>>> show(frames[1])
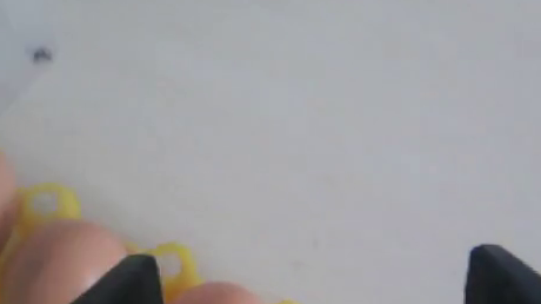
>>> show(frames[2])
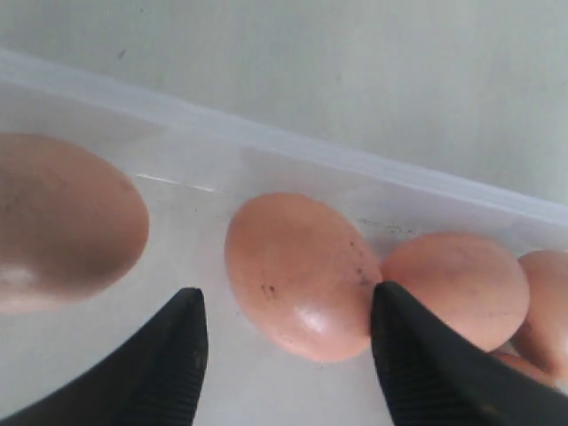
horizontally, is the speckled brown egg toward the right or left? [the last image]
right
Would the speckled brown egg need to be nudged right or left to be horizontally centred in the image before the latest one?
right
